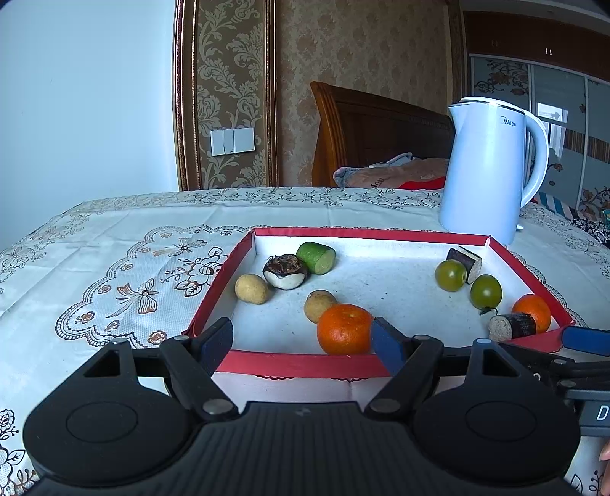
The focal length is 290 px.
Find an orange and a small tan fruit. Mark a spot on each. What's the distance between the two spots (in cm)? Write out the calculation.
Orange: pixel (345, 329), depth ≈ 18.9 cm
Small tan fruit: pixel (319, 304), depth ≈ 22.5 cm
Gap across the image ≈ 1.9 cm
Depth gap = 22.5 - 18.9 = 3.6 cm
Distance = √(gap across the image² + depth gap²) = √(1.9² + 3.6²) = 4.1 cm
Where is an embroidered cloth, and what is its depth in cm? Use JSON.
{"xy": [113, 267], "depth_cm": 32.2}
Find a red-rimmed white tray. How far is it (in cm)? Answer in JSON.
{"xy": [302, 364], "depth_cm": 17.0}
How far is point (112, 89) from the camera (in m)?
0.66
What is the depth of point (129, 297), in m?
0.27
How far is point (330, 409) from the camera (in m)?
0.06
